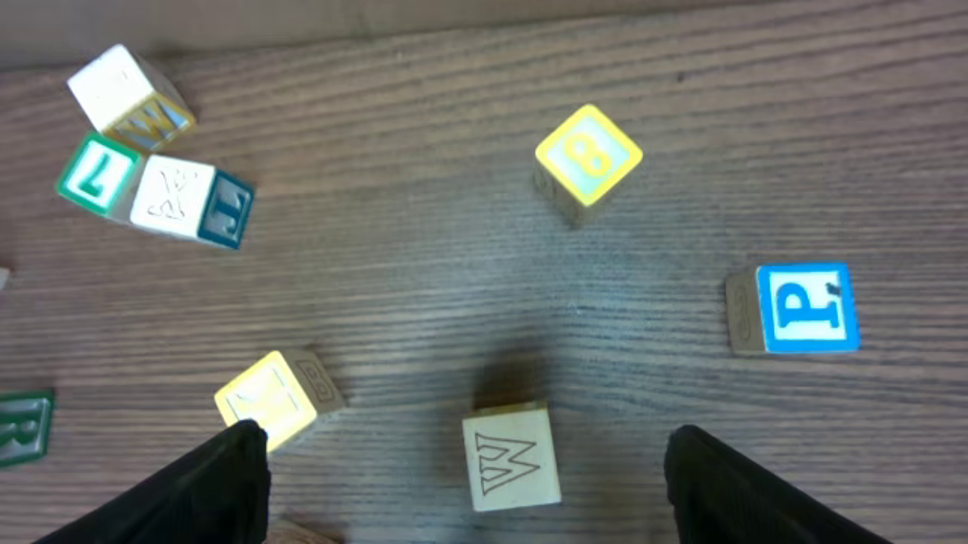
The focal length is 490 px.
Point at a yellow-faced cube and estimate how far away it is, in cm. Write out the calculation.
Location: (273, 396)
Edges: (254, 364), (300, 435)
Span in pixels = √((300 − 254)² + (435 − 364)²) = 85 px
True span ≈ 3.1 cm
Depth = focal length × true span / span in pixels = 490 × 3.1 / 85 = 17.9 cm
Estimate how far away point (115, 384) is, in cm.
21.6
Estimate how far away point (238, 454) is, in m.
0.083
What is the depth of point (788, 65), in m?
0.205
